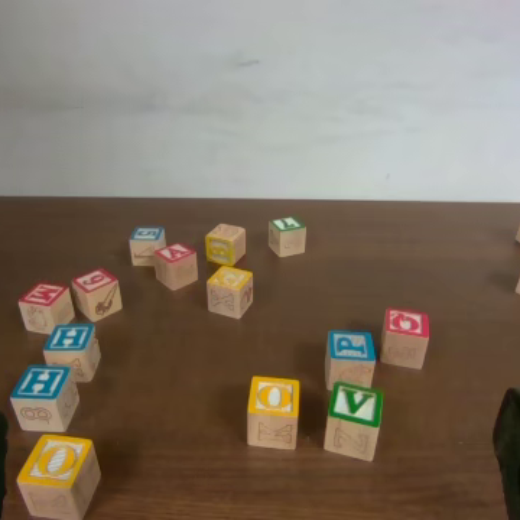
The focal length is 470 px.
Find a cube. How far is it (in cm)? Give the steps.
Position in the image: (275, 392)
Edge pixels: (270, 446), (276, 378)
Apparent size = √((276 − 270)² + (446 − 378)²) = 68 px
Real size ≈ 4.0 cm
Distance from the camera = focal length × real size ÷ apparent size = 470 × 4.0 ÷ 68 = 27.6 cm
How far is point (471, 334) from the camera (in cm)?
38.0
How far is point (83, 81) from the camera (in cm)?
56.7
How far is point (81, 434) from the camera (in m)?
0.30
